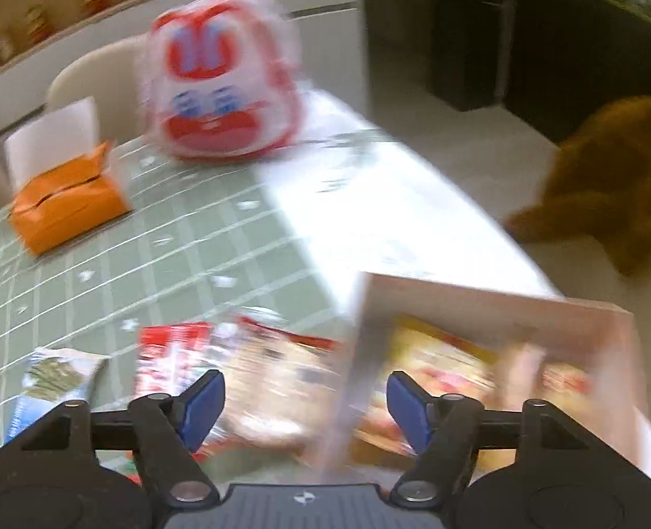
- Estimate the camera's range to point column 461, row 219. Don't use digits.
- Three hundred sixty millimetres
- Estimate the camera's range to point column 88, row 392. Don't use digits.
- Two hundred sixty-nine millimetres
- Estimate the camera's range to point column 72, row 269. Don't use digits.
- Three hundred seventy-eight millimetres
- Estimate the camera's range to point column 465, row 199. Don't use digits.
- Three hundred seventy-four millimetres
- Estimate the camera's range to point column 289, row 146. Don't use digits.
- Four hundred seventy-five millimetres
